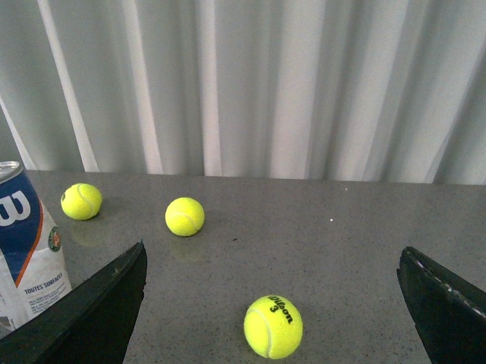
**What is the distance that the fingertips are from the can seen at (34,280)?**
roughly 28.6 centimeters

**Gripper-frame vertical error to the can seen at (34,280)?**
down: 15.1 centimeters

